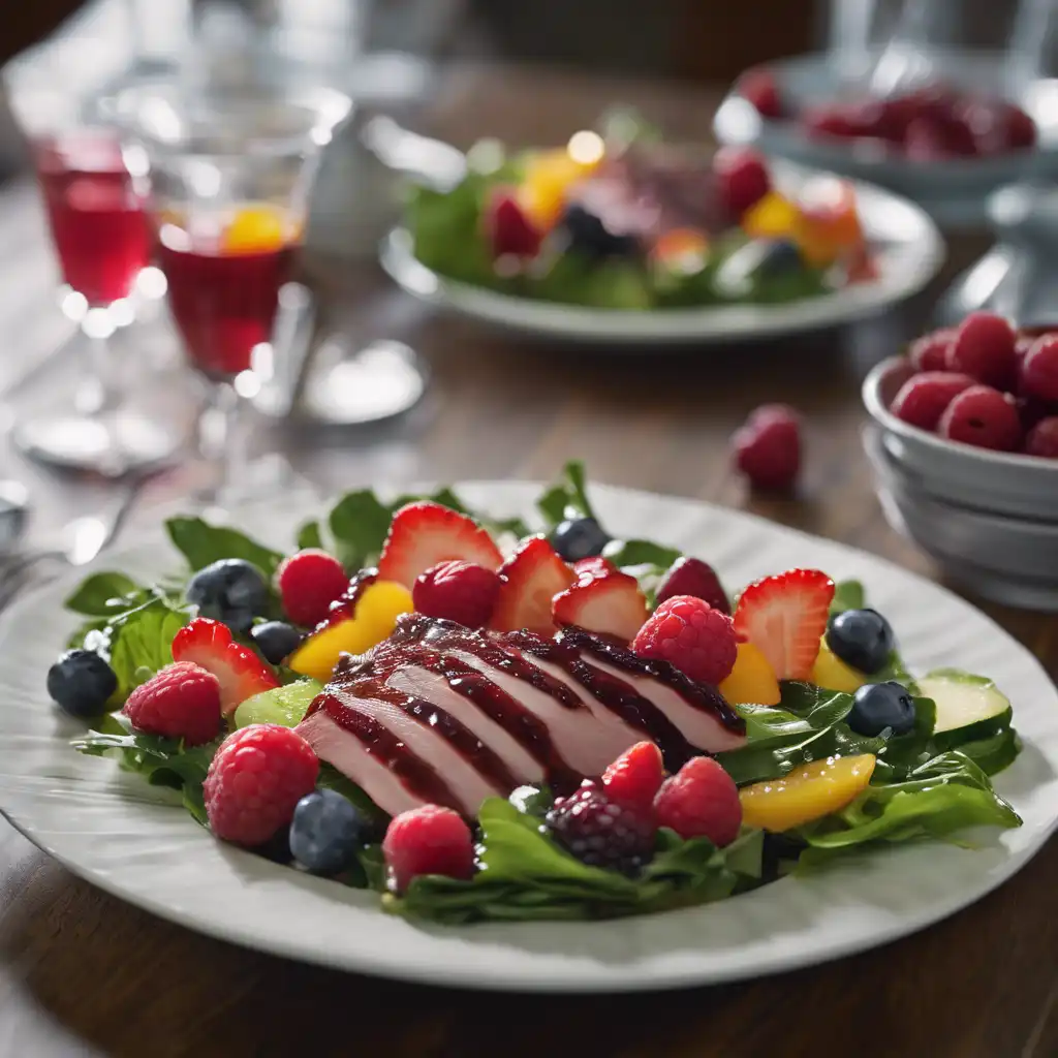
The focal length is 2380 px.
Need to know how long the white plate at pixel column 707, row 322 is before moving on. Tell me briefly.
Maybe 21.8 cm.
Need to know how long the stemmed wine glass at pixel column 225, row 224 is before moving on. Tell me briefly.
Maybe 14.5 cm.
Need to know how long the red beverage at pixel column 93, row 215 is before moving on. Tell me briefly.
Maybe 6.2 cm.
Find the depth of the sliced strawberry at pixel column 433, row 542. Tell me briefly.
It's 70.3 cm away.
Before I do anything, I need to know how wide the whole raspberry at pixel column 257, row 782 is. Tell me briefly.
Probably around 2.4 cm.
What depth would a depth sensor at the camera report for the whole raspberry at pixel column 257, row 782? Tell me briefly.
I'd say 60.4 cm.
